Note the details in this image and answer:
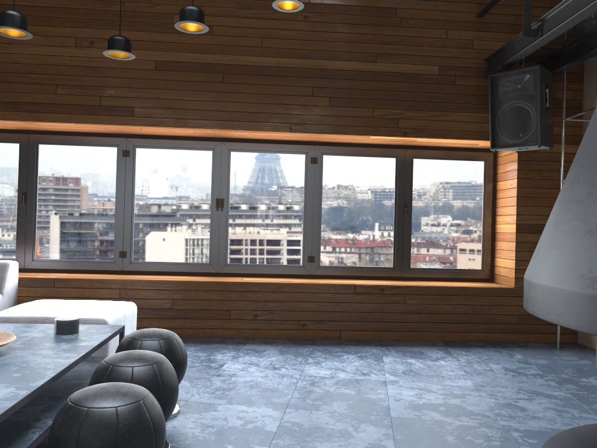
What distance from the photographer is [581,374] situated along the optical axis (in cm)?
393

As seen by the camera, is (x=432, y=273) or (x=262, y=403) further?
(x=432, y=273)

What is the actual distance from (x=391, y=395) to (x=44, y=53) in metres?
4.22

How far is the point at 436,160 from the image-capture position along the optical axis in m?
5.49

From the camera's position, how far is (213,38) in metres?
4.87

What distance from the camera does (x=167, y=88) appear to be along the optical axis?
15.9 feet

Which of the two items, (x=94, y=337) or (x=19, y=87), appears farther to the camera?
(x=19, y=87)

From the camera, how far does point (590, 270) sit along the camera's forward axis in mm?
1105

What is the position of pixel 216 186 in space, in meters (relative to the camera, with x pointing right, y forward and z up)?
(-0.84, 5.31, 0.38)

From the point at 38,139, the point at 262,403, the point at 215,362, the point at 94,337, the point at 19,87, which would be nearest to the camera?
the point at 94,337

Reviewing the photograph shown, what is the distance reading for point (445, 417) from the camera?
295 centimetres

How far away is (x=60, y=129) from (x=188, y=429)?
3607mm

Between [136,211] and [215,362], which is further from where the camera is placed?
[136,211]

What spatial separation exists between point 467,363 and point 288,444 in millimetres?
2164

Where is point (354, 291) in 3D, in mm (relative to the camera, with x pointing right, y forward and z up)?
(538, 4943, -660)

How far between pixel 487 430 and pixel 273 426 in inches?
45.0

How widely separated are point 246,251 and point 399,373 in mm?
2152

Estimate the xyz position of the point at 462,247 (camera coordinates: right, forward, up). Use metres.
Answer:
(1.74, 5.51, -0.26)

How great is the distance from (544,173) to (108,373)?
446 centimetres

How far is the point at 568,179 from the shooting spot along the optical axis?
4.49 ft

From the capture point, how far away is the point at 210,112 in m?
4.86

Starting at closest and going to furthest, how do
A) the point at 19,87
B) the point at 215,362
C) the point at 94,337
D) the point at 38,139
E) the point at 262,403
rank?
the point at 94,337 → the point at 262,403 → the point at 215,362 → the point at 19,87 → the point at 38,139

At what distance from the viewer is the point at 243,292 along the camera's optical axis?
487 centimetres
